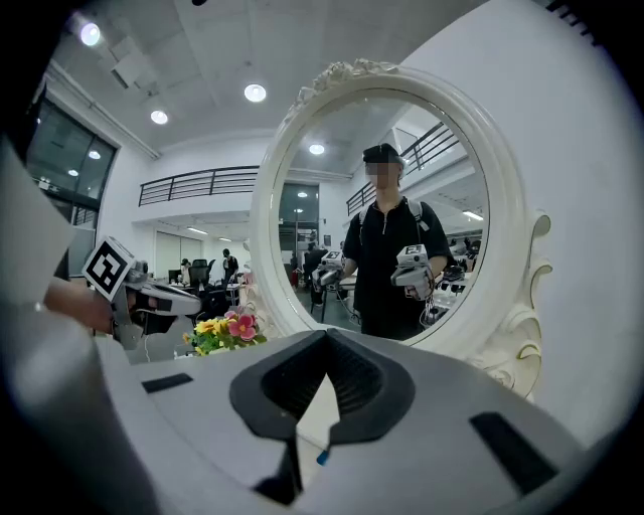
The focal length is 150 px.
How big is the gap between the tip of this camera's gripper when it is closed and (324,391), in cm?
24.2

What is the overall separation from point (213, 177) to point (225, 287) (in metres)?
3.139

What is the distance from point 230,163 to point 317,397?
15.879 ft

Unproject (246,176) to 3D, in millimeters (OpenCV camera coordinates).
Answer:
(-1998, -2029, 3372)

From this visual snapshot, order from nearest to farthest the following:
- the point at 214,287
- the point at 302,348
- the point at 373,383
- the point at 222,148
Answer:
the point at 373,383, the point at 302,348, the point at 214,287, the point at 222,148

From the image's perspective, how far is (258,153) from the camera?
3495mm

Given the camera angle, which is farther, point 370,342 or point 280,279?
point 280,279

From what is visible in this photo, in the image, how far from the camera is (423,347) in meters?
0.181

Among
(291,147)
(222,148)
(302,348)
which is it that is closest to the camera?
(302,348)

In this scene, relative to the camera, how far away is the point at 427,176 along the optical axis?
8.407ft

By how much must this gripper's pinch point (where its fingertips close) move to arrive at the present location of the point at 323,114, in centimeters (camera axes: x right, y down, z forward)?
(0.4, -42.9, 21.0)

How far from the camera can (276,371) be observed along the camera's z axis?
2.28 inches

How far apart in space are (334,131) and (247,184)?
2920 millimetres

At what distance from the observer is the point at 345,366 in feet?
0.259

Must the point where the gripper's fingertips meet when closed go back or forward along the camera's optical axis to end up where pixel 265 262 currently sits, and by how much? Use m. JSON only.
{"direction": "forward", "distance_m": 0.257}

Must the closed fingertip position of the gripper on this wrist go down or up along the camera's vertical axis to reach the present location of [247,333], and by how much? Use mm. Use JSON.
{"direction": "down", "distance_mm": 120}

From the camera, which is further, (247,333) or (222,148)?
(222,148)

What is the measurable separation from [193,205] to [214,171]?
41.45 inches

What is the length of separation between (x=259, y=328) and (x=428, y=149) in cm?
421.5

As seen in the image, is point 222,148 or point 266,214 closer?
point 266,214

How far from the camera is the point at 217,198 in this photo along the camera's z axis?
3231mm

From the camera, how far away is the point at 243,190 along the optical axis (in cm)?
336.0

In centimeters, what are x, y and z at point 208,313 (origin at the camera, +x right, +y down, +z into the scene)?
(-164.6, 81.7, 178.6)

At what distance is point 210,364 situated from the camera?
0.051m

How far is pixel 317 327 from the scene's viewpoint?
1.053ft

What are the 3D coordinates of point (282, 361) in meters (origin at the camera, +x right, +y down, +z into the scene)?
(-0.020, 0.051, 0.063)

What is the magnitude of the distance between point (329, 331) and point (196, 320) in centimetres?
250.5
